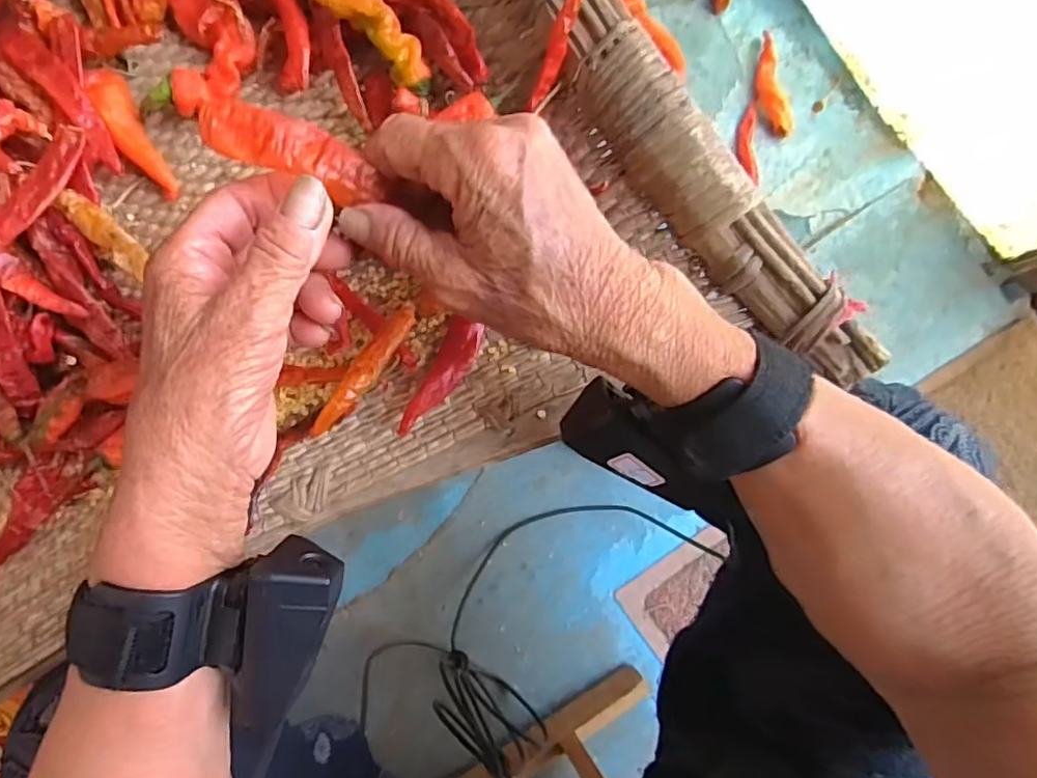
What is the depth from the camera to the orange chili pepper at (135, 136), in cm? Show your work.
Edge pixels: (101, 68), (169, 200)
True span parallel to the image plane ≈ 8.8 cm
Span in pixels = √((169 - 101)² + (200 - 68)²) = 148 px
Focal length ≈ 610 px
Distance = focal length · true span / span in pixels = 610 · 8.8 / 148 = 36.3 cm
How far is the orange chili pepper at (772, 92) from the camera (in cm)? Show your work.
Edge pixels: (763, 35), (788, 136)
True span parallel to the image plane ≈ 13.0 cm
Span in pixels = √((788 - 763)² + (136 - 35)²) = 104 px
Distance = focal length · true span / span in pixels = 610 · 13.0 / 104 = 76.2 cm
